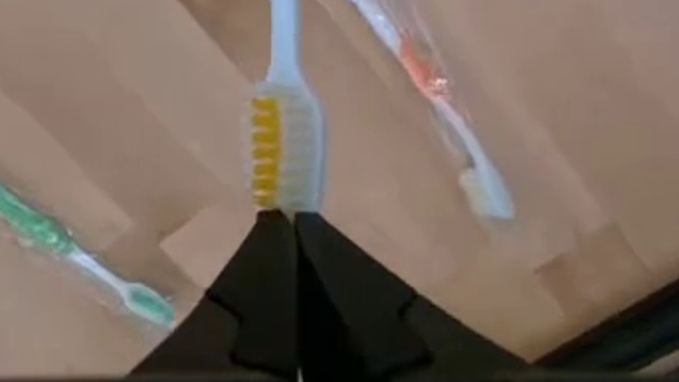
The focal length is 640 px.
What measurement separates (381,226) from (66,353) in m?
0.190

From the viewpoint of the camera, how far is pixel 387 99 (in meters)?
0.307

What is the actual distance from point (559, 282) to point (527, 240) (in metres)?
0.033

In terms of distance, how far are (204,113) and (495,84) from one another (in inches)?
5.37

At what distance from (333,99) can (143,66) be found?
0.295 feet

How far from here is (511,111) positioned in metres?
0.318

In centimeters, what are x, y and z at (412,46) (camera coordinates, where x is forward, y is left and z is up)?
(29.6, -3.2, 6.6)

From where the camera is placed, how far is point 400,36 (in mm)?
294

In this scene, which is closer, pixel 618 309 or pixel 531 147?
pixel 531 147

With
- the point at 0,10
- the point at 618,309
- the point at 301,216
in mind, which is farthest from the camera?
the point at 618,309

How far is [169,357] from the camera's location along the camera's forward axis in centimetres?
6.1

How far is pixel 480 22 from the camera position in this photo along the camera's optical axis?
0.970ft

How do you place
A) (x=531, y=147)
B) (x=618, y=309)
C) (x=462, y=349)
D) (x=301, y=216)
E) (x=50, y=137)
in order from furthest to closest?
1. (x=618, y=309)
2. (x=531, y=147)
3. (x=50, y=137)
4. (x=301, y=216)
5. (x=462, y=349)

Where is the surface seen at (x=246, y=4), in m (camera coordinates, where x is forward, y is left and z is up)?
(0.278, 0.041, 0.082)

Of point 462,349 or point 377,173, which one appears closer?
point 462,349

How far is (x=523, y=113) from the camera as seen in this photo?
31.9 centimetres

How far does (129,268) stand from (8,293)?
0.069 metres

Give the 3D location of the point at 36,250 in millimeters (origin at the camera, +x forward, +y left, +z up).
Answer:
(320, 158, -32)

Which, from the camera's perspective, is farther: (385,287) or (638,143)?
(638,143)

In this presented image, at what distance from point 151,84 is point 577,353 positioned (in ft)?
0.883

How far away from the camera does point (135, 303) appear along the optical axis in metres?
0.343

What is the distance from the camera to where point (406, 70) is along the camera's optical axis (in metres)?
0.302

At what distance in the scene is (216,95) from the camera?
295mm
